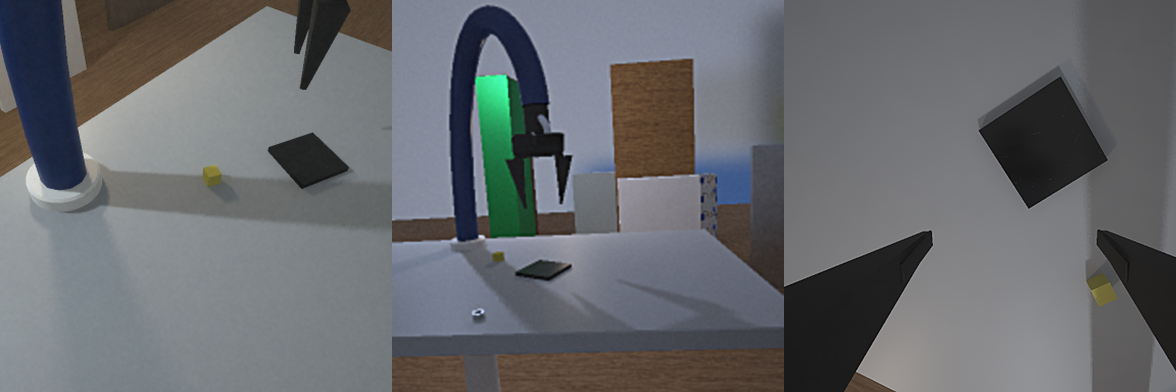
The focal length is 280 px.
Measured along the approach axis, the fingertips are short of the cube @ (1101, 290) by 0.10 m.
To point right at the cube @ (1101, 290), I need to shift 0.08 m right and 0.09 m down.
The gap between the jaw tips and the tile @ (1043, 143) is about 0.13 m.
